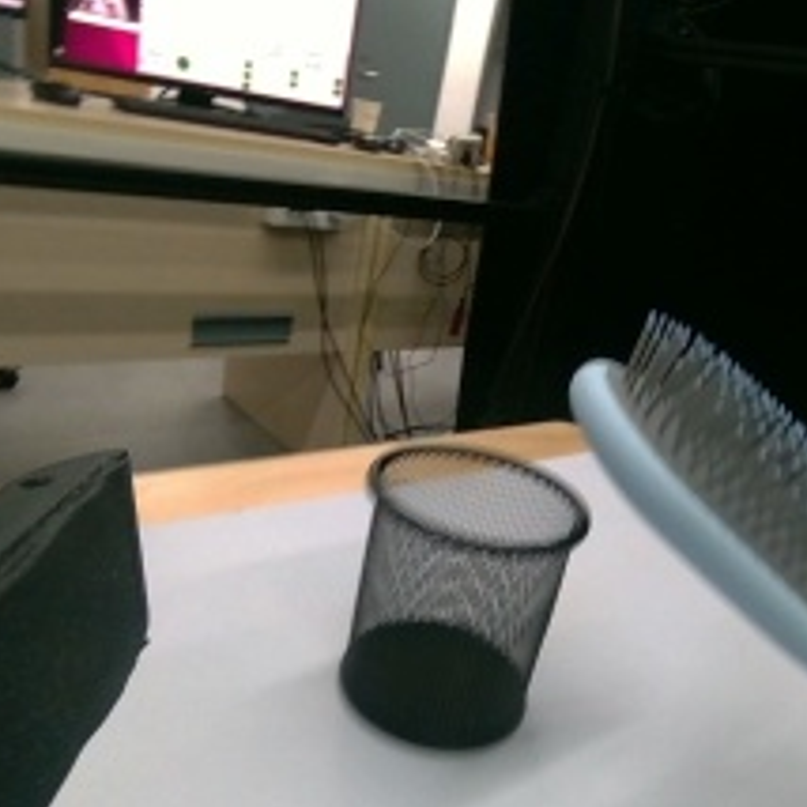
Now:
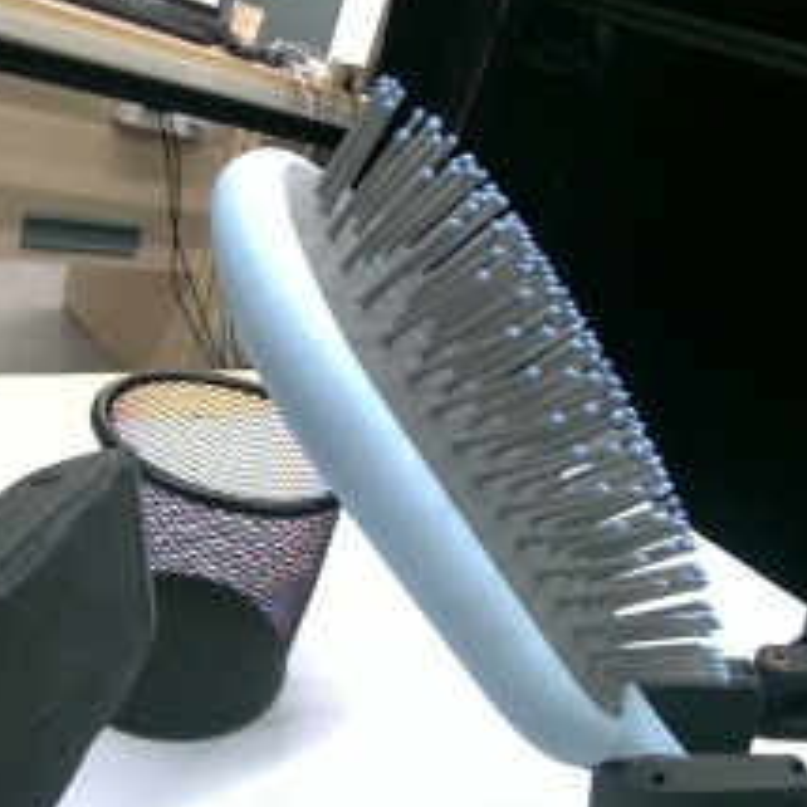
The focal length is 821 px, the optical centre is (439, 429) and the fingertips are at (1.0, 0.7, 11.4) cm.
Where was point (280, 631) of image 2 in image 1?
[522, 660]
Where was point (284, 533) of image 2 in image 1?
[528, 574]
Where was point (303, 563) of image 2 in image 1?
[542, 598]
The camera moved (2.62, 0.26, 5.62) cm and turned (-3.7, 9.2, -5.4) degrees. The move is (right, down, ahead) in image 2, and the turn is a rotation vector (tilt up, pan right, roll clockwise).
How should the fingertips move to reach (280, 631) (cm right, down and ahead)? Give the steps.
Same point in image 1: (522, 660)
Lens distortion: small
With the camera's turn undone = (522, 660) rotated by (3.7, -9.2, 5.4) degrees = (370, 604)
Shift in x = 370 - 280 = 90 px
Pixels from centre = 370 - 439 = -69 px
Depth = (focal length * move right - pixels from centre * move ahead) / shift = (821 * 2.62 - (-69) * 5.62) / 90 = (2151.02 - (-387.78)) / 90 = 2538.8 / 90 = 28.2 cm
Right of the camera = (x - centre x) * depth / focal length = (280 - 439) * 28.2 / 821 = -5.5 cm
Down from the camera = (y - centre y) * depth / focal length = (631 - 429) * 28.2 / 821 = 6.9 cm
From the fingertips = (right, down, depth) - fingertips = (-5.5, 6.9, 28.2) - (1.0, 0.7, 11.4) = (-6.5, 6.2, 16.8) cm
Between the fingers? no
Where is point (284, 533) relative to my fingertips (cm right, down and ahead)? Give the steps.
Same point in image 1: (528, 574)
Lens distortion: small
With the camera's turn undone = (528, 574) rotated by (3.7, -9.2, 5.4) degrees = (384, 521)
Shift in x = 384 - 284 = 100 px
Pixels from centre = 384 - 439 = -55 px
Depth = (focal length * move right - pixels from centre * move ahead) / shift = (821 * 2.62 - (-55) * 5.62) / 100 = (2151.02 - (-309.1)) / 100 = 2460.12 / 100 = 24.6 cm
Right of the camera = (x - centre x) * depth / focal length = (284 - 439) * 24.6 / 821 = -4.6 cm
Down from the camera = (y - centre y) * depth / focal length = (533 - 429) * 24.6 / 821 = 3.1 cm
From the fingertips = (right, down, depth) - fingertips = (-4.6, 3.1, 24.6) - (1.0, 0.7, 11.4) = (-5.6, 2.4, 13.2) cm
Between the fingers? no
